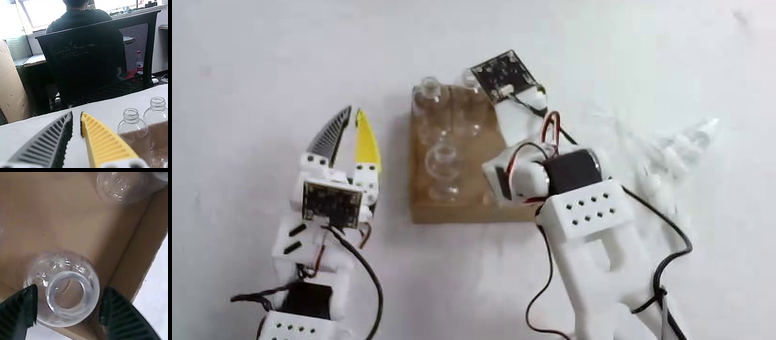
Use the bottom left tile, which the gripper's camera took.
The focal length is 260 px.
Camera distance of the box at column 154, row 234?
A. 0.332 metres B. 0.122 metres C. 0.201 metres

C.

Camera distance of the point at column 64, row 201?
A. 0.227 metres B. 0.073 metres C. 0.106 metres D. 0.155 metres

A.

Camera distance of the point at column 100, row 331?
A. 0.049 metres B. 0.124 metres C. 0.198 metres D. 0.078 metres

C.

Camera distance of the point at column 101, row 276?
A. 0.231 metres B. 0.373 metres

A.

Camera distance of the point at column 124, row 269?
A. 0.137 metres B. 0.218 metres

B.

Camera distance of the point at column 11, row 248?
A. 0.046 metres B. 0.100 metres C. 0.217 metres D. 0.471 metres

C.

